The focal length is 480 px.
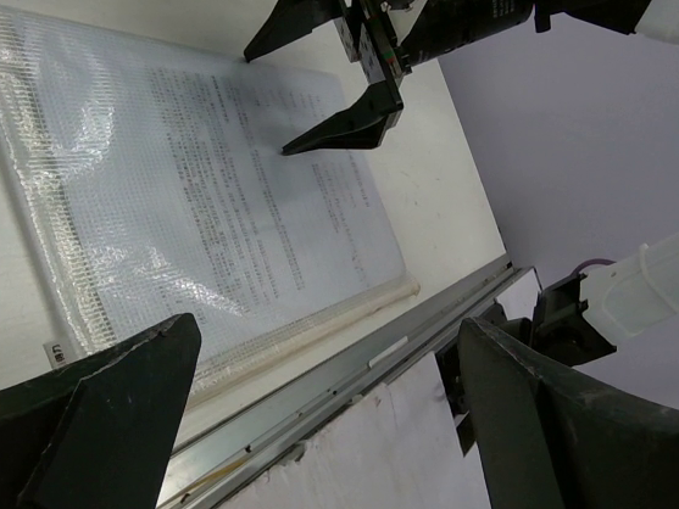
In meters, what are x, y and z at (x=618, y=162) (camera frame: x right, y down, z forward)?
(0.410, -0.135, 0.698)

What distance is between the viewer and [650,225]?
0.692 m

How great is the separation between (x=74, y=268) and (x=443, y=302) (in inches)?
15.55

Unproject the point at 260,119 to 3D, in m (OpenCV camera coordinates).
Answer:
(-0.063, -0.108, 0.388)

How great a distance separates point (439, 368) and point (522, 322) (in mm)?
114

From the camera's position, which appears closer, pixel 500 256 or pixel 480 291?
pixel 480 291

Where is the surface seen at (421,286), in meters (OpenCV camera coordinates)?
(0.087, 0.035, 0.509)

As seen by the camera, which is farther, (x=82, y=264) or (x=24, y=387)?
(x=82, y=264)

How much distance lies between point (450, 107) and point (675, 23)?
16.97 inches

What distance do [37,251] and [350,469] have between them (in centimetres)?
25.6

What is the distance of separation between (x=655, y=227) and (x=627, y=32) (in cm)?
47.3

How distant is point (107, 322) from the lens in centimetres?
25.0

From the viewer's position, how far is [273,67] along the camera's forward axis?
0.421 metres

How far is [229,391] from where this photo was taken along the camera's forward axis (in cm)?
29.6

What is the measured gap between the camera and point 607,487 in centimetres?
6.3

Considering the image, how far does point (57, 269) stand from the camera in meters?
0.240

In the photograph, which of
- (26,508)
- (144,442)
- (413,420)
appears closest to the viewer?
(26,508)

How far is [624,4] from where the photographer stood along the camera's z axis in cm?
30.2

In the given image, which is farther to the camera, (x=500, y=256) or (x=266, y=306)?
(x=500, y=256)

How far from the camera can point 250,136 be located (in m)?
0.374

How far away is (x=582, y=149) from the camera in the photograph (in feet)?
2.363

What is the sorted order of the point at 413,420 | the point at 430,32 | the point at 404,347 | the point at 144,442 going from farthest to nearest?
the point at 404,347 → the point at 413,420 → the point at 430,32 → the point at 144,442

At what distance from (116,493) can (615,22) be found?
37.2cm
